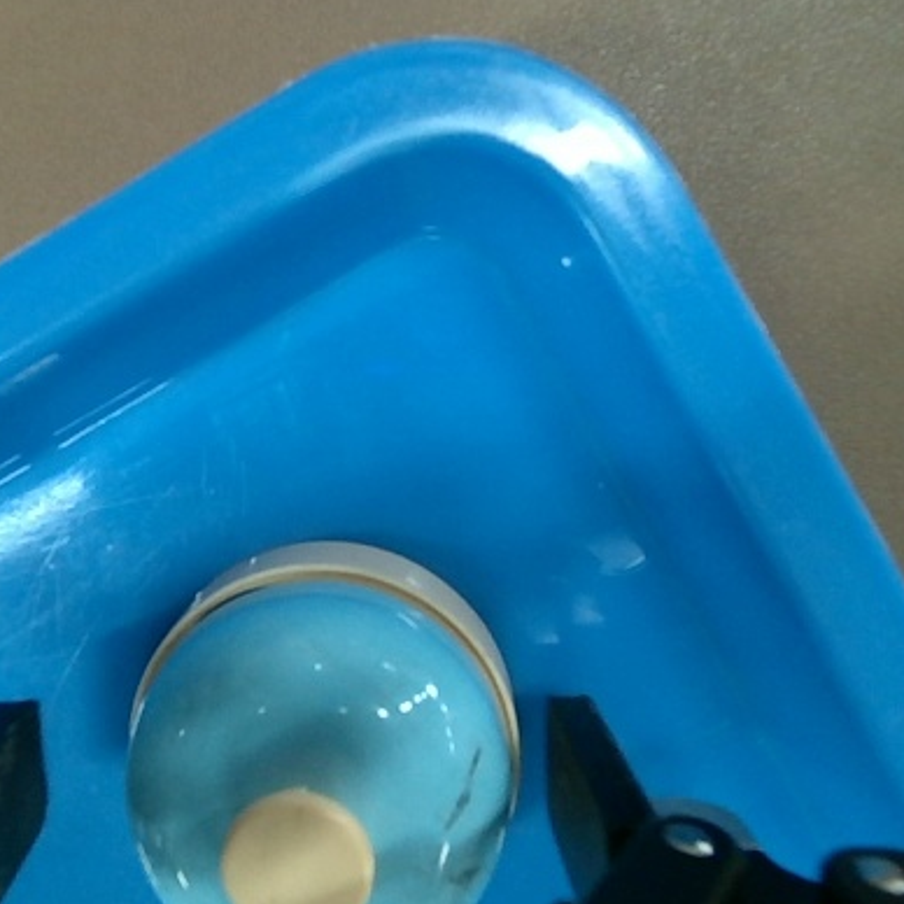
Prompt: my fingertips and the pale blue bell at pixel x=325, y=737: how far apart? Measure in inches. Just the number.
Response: 1.8

